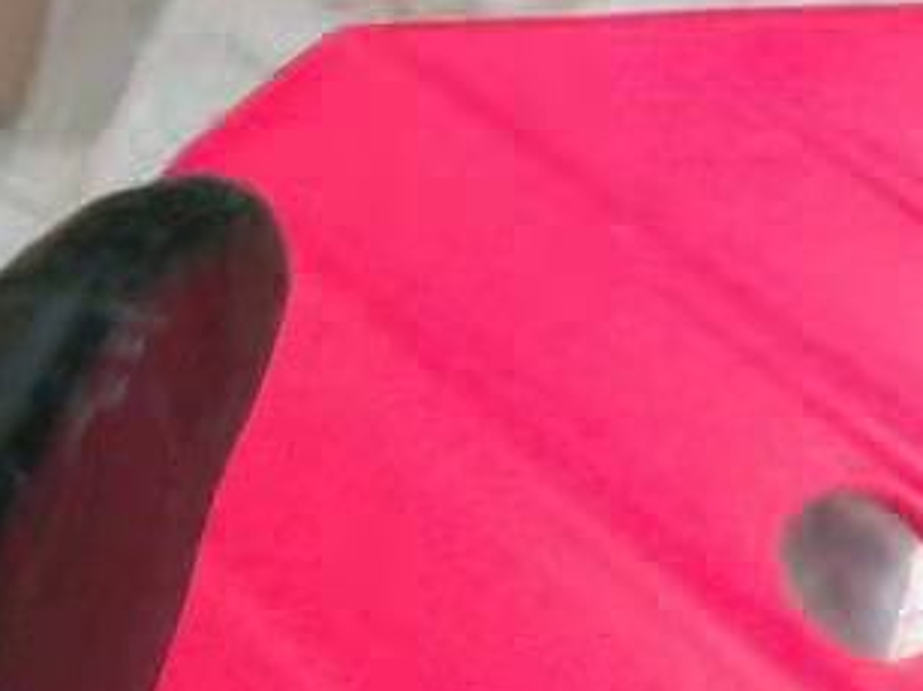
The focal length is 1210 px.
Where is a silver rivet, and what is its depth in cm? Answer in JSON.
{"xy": [870, 572], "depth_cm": 21.3}
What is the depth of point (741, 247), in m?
0.25
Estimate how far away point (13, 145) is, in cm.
78.1
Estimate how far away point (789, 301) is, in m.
0.24
